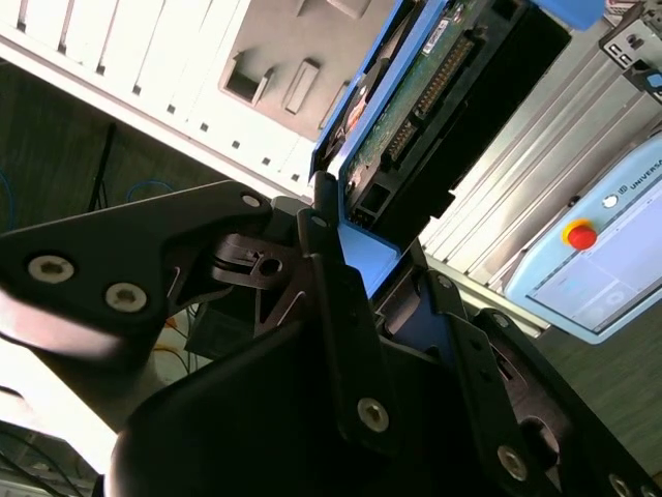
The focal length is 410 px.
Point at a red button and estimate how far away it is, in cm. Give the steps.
Position in the image: (582, 237)
Edges: (573, 228), (591, 247)
Size in the image = √((591 - 573)² + (247 - 228)²) = 26 px
True size ≈ 3.1 cm
Distance = focal length × true size / size in the image = 410 × 3.1 / 26 = 48.9 cm
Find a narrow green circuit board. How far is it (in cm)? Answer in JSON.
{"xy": [453, 23], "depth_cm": 11.8}
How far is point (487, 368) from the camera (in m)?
0.09
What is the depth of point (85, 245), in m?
0.07
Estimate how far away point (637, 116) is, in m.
0.46
